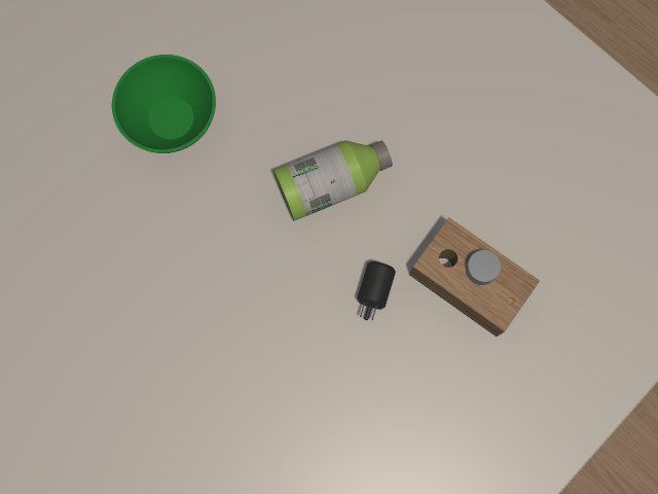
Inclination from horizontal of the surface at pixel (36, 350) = 0°
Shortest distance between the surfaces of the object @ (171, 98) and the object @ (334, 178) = 0.081 m
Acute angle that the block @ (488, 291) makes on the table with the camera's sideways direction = 36°
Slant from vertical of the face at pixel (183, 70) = 26°
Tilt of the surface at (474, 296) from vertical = 90°
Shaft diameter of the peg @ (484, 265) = 0.033 m
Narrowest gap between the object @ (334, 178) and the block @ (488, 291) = 0.083 m
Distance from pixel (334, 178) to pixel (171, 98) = 0.220 m
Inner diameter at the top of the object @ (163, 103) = 0.104 m
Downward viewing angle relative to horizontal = 78°
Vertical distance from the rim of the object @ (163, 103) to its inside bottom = 0.045 m
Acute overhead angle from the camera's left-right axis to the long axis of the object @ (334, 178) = 23°
